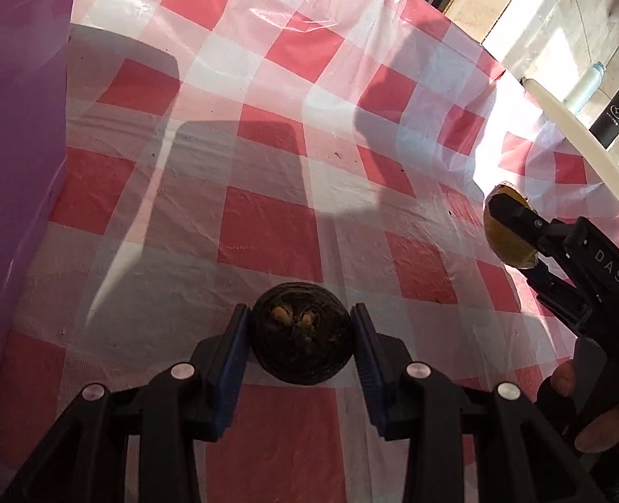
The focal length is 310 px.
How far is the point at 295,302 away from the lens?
11.0 cm

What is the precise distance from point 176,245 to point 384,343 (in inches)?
3.99

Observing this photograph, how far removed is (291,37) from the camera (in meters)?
0.227

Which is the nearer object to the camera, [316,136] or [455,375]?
[455,375]

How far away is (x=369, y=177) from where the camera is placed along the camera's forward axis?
0.839 feet

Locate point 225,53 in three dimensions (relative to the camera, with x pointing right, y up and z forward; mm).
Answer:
(-72, 170, 221)

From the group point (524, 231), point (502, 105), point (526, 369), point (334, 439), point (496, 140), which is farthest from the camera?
point (496, 140)

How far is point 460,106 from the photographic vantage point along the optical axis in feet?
1.020

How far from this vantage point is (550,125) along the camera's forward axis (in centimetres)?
33.5

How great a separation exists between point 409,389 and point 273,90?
26.9 centimetres

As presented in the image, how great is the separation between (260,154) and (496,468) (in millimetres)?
212

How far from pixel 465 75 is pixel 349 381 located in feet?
1.119

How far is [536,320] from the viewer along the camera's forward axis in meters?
0.262

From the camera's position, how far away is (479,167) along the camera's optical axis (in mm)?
356

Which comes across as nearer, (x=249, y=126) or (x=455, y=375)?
(x=455, y=375)

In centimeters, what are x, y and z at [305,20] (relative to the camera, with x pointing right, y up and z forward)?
(-0.2, 20.2, 21.7)

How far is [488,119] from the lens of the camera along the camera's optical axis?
12.65 inches

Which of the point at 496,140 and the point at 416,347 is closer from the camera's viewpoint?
the point at 416,347

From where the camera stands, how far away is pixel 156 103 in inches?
7.50

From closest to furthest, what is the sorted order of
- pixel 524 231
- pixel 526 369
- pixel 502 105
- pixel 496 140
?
pixel 524 231 → pixel 526 369 → pixel 502 105 → pixel 496 140

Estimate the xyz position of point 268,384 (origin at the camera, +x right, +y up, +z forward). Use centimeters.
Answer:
(-1.6, -5.4, 11.8)

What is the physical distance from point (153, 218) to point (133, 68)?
15.4 centimetres

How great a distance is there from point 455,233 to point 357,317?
0.678ft
